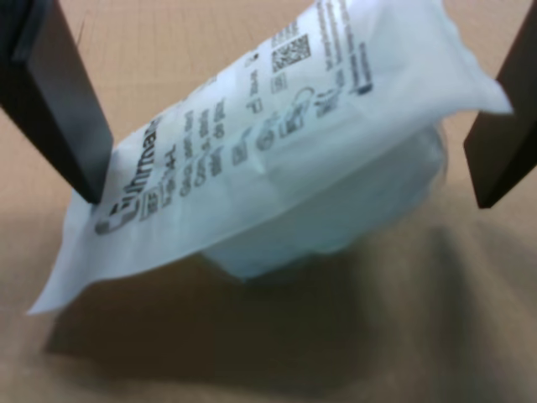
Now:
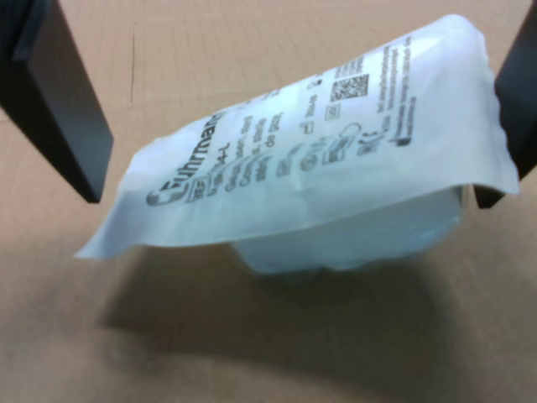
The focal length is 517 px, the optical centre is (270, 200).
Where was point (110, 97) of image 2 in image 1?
hidden
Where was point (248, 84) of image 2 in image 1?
[194, 74]
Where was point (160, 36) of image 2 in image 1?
[111, 25]
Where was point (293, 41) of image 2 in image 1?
[248, 34]
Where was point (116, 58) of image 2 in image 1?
hidden
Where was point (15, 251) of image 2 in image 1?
out of view
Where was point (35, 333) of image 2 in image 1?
out of view
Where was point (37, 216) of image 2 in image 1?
out of view
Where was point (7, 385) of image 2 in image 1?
out of view
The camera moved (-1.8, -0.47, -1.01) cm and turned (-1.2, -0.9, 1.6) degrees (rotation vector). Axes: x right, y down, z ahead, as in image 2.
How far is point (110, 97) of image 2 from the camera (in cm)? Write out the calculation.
Same point in image 1: hidden, so can't triangulate
Depth ≈ 19.4 cm
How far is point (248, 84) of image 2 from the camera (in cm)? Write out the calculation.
Same point in image 1: (194, 74)
Lens distortion: small
With the camera's turn undone = (194, 74) rotated by (1.2, 0.9, -1.6) degrees = (198, 65)
Parallax in x = 198 − 248 = -50 px
Pixels from centre = 198 − 270 = -72 px
Depth = (focal length × move right − pixels from centre × move ahead) ÷ parallax = (517 × (-1.8) − (-72) × (-1.01)) ÷ (-50) = (-930.6 − 72.72) ÷ (-50) = -1003.32 ÷ (-50) = 20.1 cm
